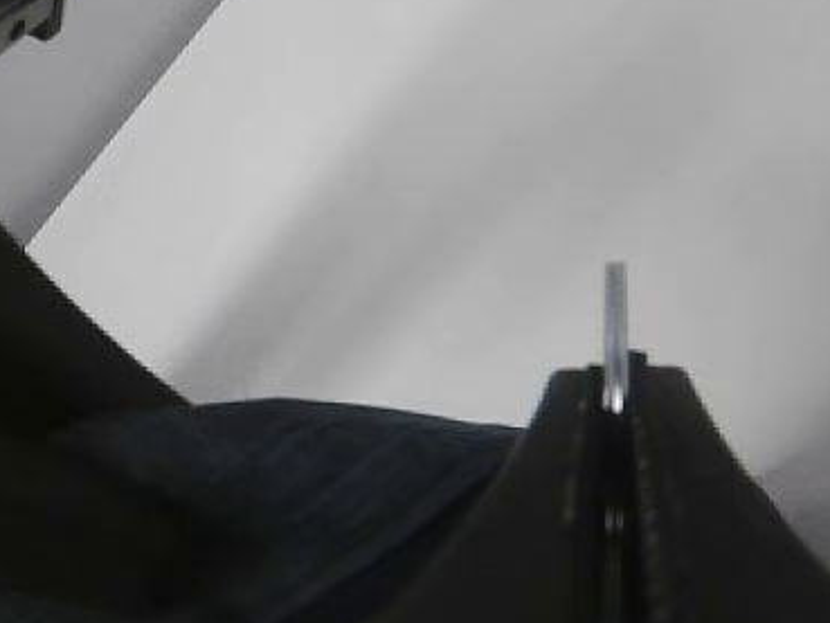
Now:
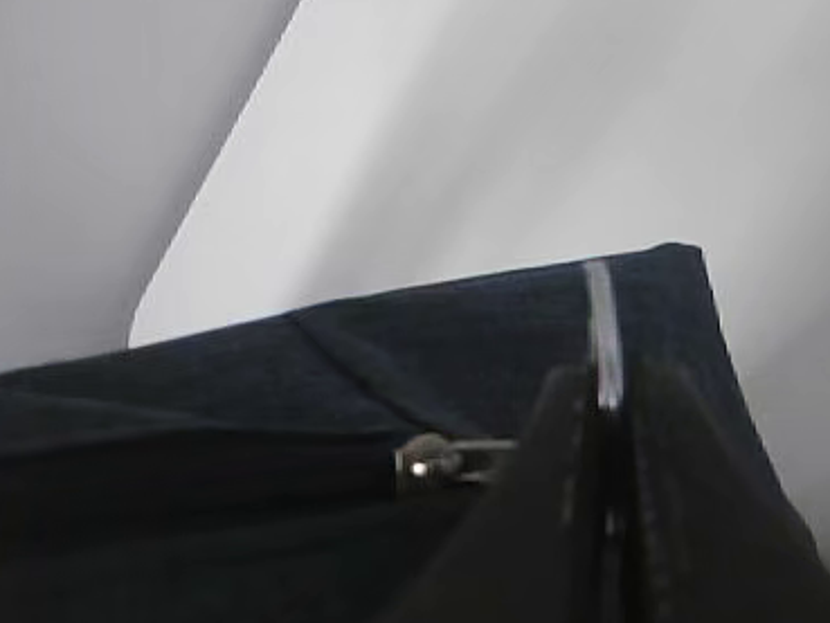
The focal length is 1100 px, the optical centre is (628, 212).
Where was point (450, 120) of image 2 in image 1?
[403, 168]
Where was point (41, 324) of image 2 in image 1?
out of view
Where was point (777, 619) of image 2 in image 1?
on the gripper
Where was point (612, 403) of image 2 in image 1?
on the gripper
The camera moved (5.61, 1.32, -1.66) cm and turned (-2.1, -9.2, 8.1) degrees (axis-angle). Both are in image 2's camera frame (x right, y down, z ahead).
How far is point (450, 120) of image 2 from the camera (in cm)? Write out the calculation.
Same point in image 1: (403, 168)
Lens distortion: small
Corrected for the turn = (403, 168) rotated by (2.1, 9.2, -8.1) degrees = (575, 148)
Parallax in x = 575 − 450 = 125 px
Pixels from centre = 575 − 628 = -53 px
Depth = (focal length × move right − pixels from centre × move ahead) ÷ parallax = (1100 × 5.61 − (-53) × (-1.66)) ÷ 125 = (6171 − 87.98) ÷ 125 = 6083.02 ÷ 125 = 48.7 cm
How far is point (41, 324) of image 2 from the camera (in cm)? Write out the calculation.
Same point in image 1: out of view, so can't triangulate
Estimated depth ≈ 79.8 cm
